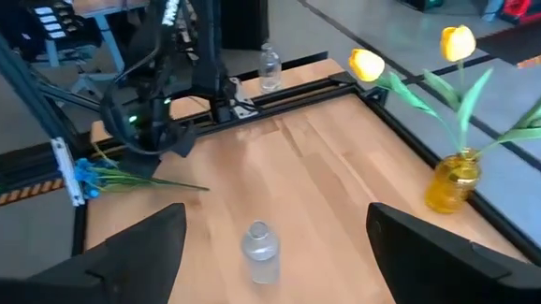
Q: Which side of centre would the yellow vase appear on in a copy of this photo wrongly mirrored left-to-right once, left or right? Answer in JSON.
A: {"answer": "left"}
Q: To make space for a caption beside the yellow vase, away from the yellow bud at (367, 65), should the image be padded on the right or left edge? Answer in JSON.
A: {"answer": "right"}
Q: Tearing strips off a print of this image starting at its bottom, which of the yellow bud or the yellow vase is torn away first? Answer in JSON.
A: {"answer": "the yellow vase"}
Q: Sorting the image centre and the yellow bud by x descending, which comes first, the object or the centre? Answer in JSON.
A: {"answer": "the object"}
